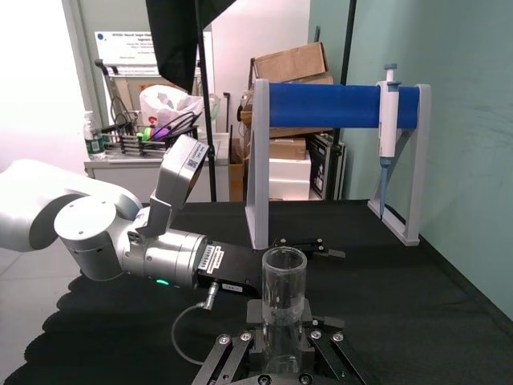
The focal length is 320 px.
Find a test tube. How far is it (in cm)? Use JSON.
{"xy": [284, 264], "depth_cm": 14.7}
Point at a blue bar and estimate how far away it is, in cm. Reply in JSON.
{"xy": [330, 106], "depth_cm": 51.1}
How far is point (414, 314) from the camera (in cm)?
42.3
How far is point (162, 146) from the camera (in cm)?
121.7
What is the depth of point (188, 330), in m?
0.383
